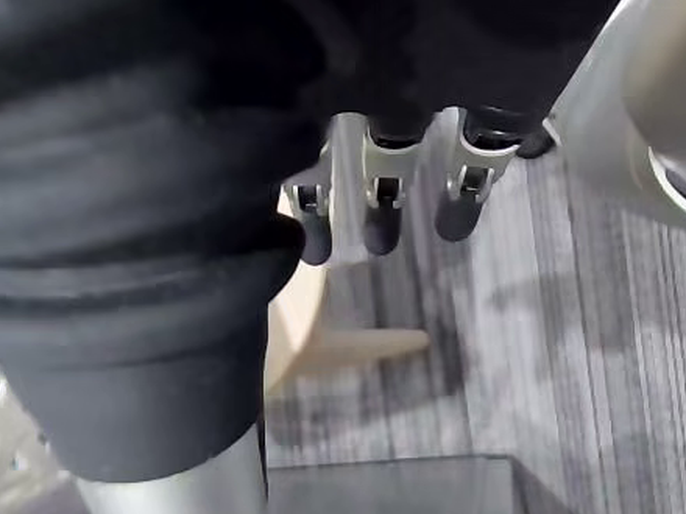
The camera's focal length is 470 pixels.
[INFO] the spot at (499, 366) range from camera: 0.567 m
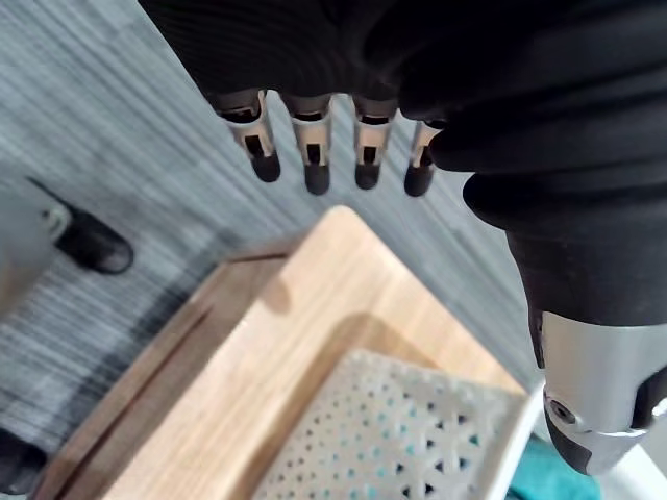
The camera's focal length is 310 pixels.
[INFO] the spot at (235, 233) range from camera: 0.603 m
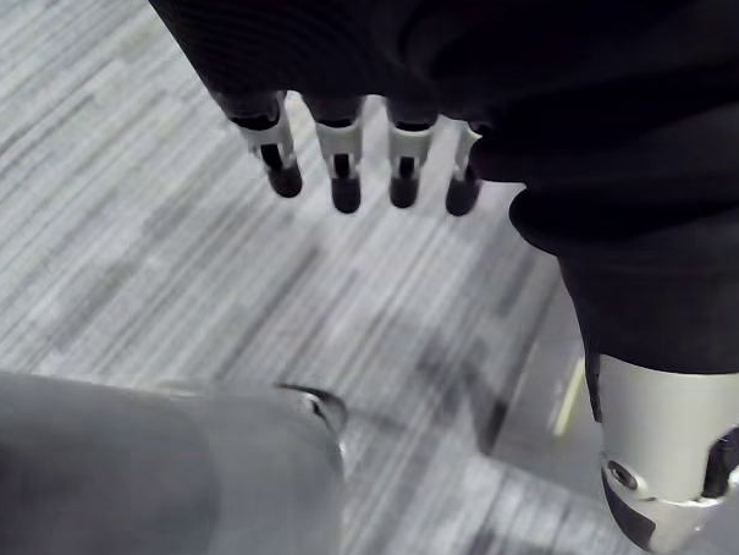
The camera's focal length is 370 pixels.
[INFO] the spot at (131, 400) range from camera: 0.126 m
